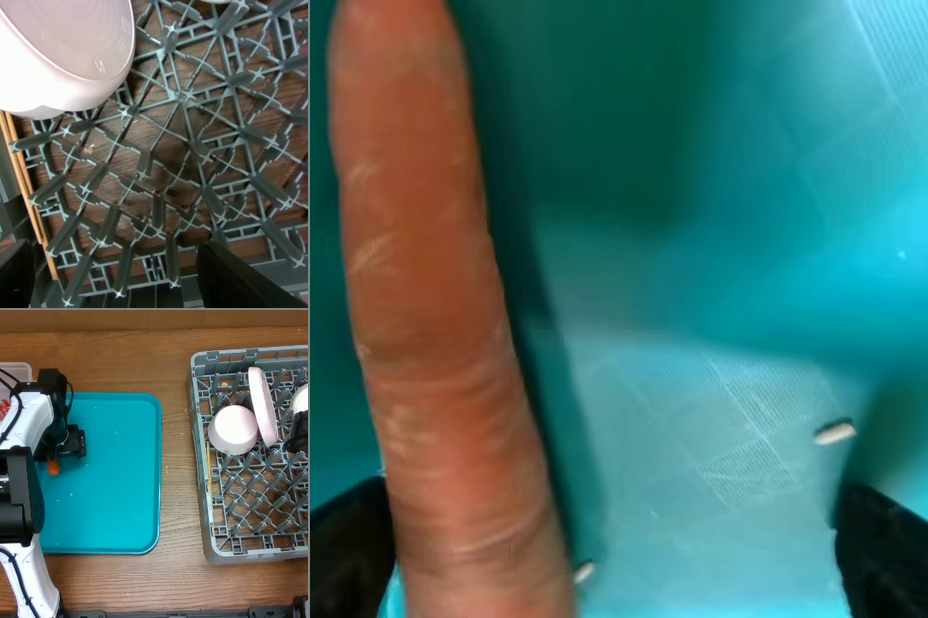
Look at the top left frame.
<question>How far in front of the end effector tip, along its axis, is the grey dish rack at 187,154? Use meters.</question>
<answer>0.207 m</answer>
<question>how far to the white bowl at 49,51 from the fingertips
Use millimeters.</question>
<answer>122 mm</answer>
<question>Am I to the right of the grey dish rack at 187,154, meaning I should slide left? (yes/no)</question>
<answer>No</answer>
